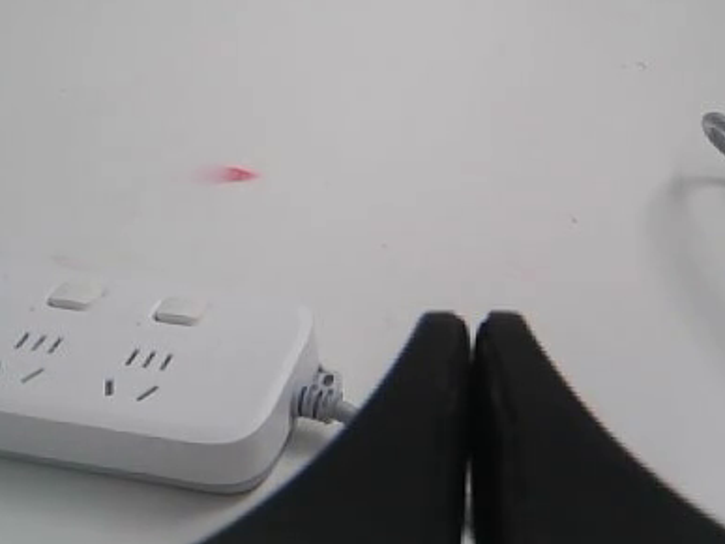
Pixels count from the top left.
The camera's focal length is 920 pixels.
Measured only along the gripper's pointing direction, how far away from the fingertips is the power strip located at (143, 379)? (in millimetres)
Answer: ~171 mm
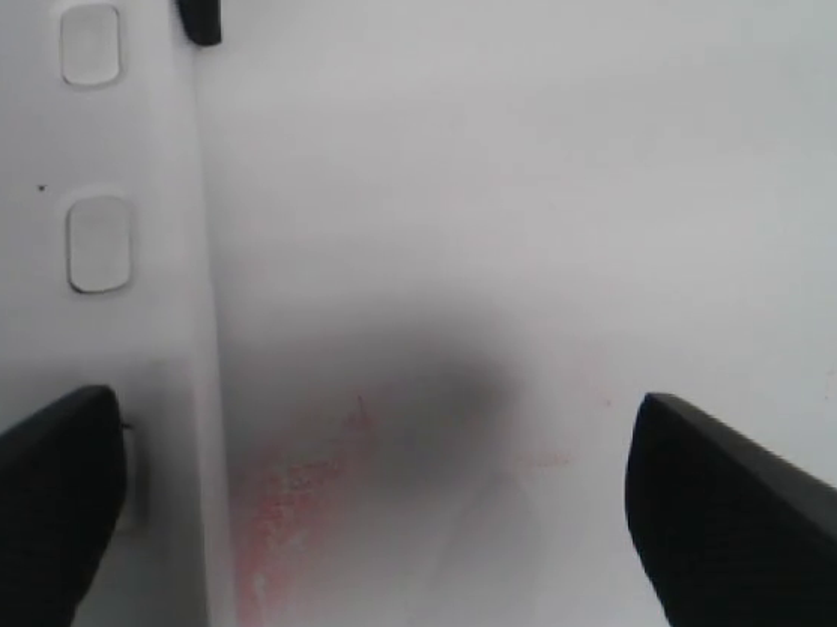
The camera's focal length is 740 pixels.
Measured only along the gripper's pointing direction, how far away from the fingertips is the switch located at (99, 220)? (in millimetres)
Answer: ~26 mm
